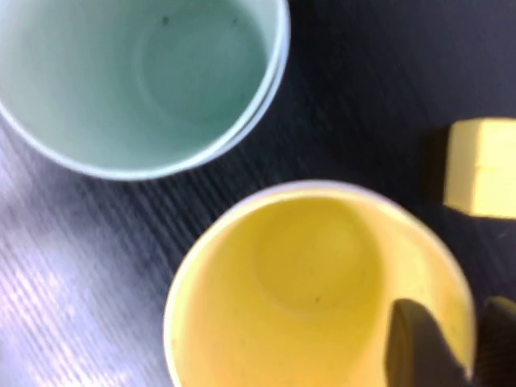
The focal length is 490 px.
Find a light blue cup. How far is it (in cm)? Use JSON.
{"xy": [143, 68], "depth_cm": 21.5}
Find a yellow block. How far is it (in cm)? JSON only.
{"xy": [488, 147], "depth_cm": 18.8}
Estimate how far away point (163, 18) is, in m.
0.21
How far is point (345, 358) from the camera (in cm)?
17.8
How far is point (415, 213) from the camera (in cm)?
21.8
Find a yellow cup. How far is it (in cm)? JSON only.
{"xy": [282, 296], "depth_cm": 21.8}
